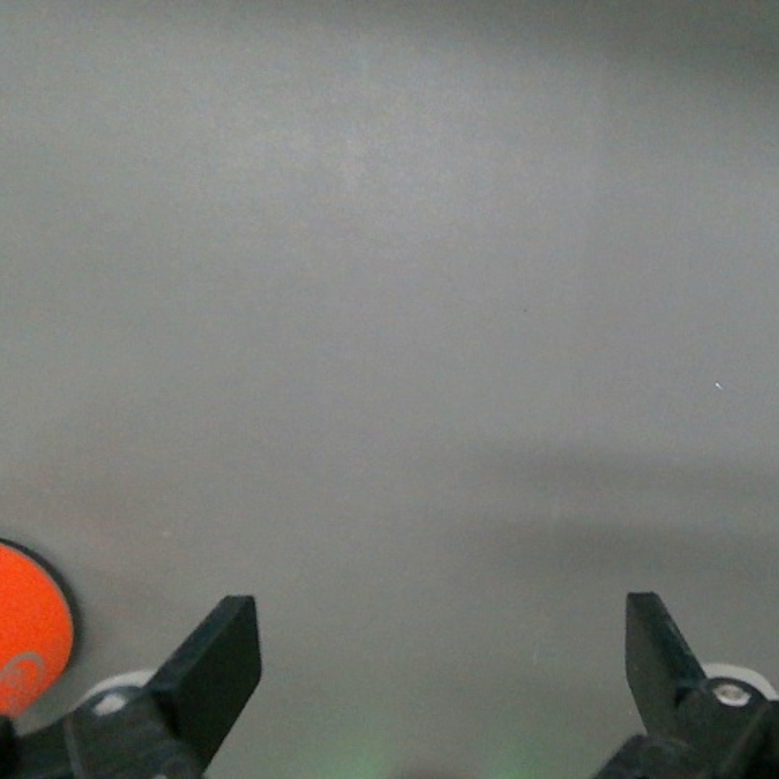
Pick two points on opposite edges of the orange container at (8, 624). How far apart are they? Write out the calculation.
Real size: about 14.6 cm
Opposite edges: (17, 549), (17, 714)
Size in pixels = 714 - 549 = 165 px
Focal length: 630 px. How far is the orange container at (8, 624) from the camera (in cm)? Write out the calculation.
Depth = focal length * real size / size in pixels = 630 * 14.6 / 165 = 55.7 cm
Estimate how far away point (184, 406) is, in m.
0.597
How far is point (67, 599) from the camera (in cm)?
63.4
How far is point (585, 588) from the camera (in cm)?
62.6
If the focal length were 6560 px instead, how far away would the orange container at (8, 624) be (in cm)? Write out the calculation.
Depth = focal length * real size / size in pixels = 6560 * 14.6 / 165 = 580.5 cm
